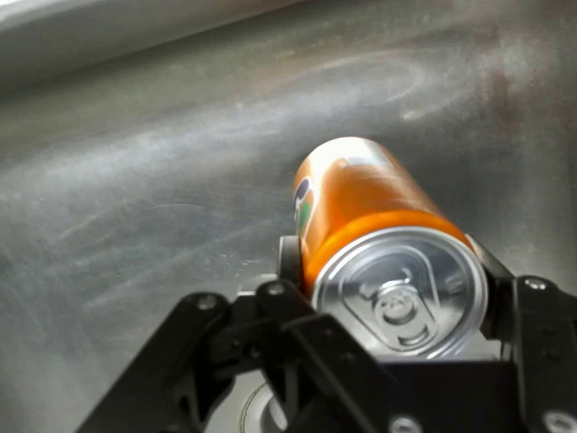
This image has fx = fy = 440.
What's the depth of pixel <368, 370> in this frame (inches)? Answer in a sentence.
The distance between the lens and pixel <368, 370> is 3in.

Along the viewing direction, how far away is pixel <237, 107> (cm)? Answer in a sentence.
Measured from the camera, pixel <237, 107> is 24cm away.

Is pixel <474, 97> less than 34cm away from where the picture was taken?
Yes

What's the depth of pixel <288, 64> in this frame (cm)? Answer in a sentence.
From the viewpoint of this photo, pixel <288, 64> is 23cm away.

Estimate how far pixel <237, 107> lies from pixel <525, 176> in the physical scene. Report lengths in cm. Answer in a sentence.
The vector from pixel <525, 176> to pixel <237, 107> has a length of 16cm.

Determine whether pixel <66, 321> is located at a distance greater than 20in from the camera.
No

